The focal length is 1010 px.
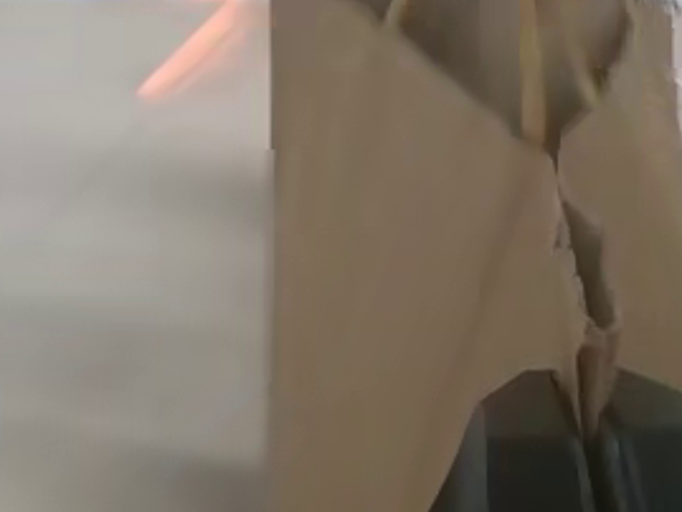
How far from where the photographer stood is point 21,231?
0.450 metres

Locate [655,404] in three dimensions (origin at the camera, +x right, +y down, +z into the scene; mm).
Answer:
(25, 12, 76)

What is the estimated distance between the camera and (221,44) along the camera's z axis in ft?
2.178

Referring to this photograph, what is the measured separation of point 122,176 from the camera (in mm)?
492

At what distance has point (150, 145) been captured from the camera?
52.1 centimetres

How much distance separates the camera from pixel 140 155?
1.671ft

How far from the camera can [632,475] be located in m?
0.067

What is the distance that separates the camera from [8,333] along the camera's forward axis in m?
0.380

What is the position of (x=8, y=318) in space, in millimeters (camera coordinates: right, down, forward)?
(-122, 24, 389)

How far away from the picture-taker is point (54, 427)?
1.074 ft

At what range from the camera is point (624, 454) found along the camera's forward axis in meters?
0.069

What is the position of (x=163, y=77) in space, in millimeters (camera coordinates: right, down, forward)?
(-100, -103, 610)
